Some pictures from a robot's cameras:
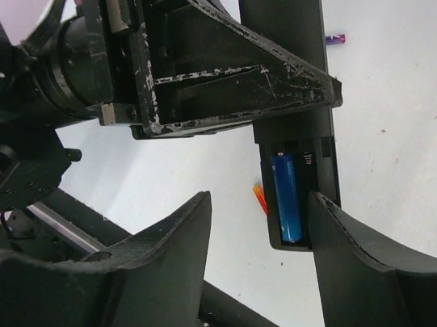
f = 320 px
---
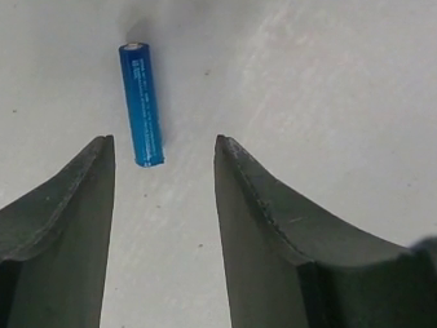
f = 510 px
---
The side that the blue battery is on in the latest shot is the left.
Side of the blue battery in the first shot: right.
